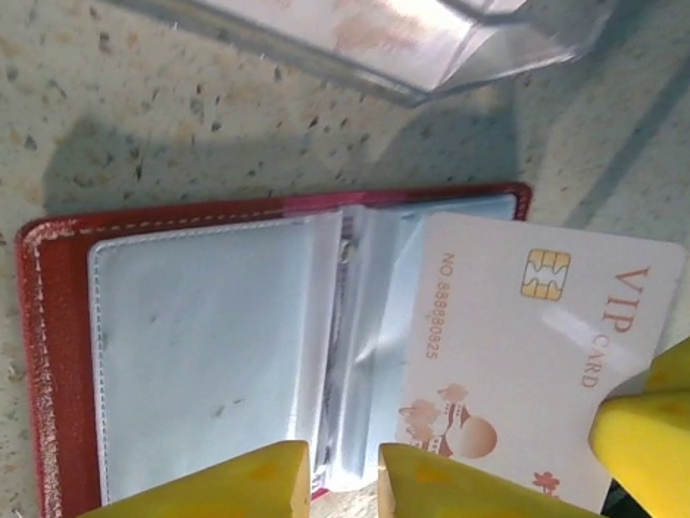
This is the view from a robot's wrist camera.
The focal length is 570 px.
depth at the spot at (46,406) = 11.4 centimeters.
depth of the wallet at (180,350) = 12.7 centimeters.
the spot at (319,196) depth = 14.5 centimeters.
the spot at (44,12) observed depth = 9.7 centimeters.
proximity winner the spot at (493,83) vs the pinkish VIP card at (512,337) = The pinkish VIP card at (512,337).
distance from camera to the spot at (642,458) = 12.3 centimeters.
